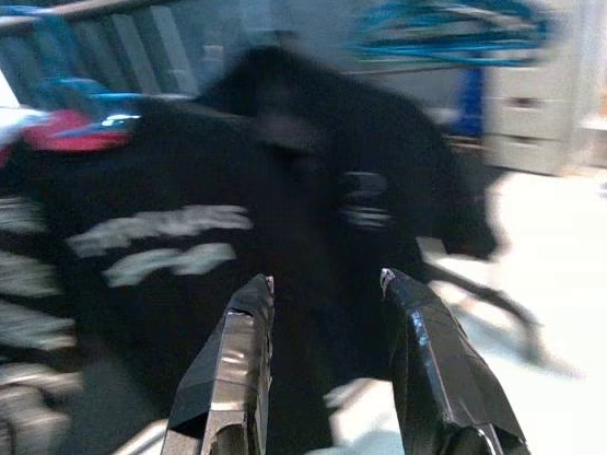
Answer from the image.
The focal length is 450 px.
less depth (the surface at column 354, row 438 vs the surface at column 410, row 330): the surface at column 410, row 330
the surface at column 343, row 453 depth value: 890 millimeters
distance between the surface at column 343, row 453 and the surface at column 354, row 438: 37 millimeters
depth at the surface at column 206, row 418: 63 millimeters
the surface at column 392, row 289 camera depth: 99 millimeters
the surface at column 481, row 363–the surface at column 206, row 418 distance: 49 millimeters
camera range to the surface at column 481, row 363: 81 millimeters
